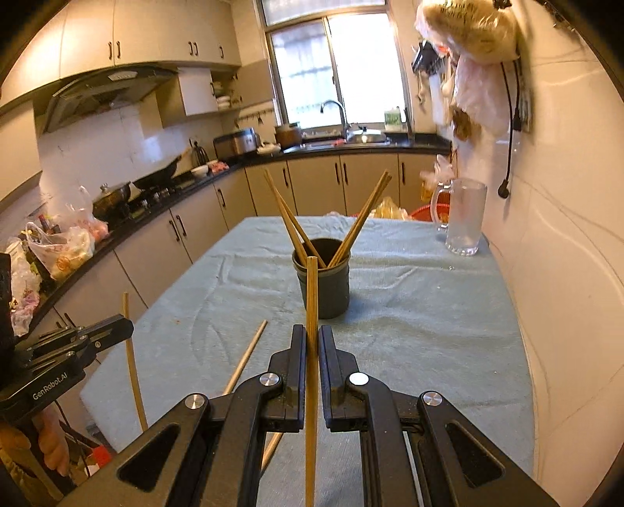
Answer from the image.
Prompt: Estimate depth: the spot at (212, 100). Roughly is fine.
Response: about 146 cm

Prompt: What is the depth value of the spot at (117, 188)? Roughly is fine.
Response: about 90 cm

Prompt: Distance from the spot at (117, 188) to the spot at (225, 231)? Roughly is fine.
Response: about 79 cm

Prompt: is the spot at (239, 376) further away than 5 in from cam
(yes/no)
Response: yes

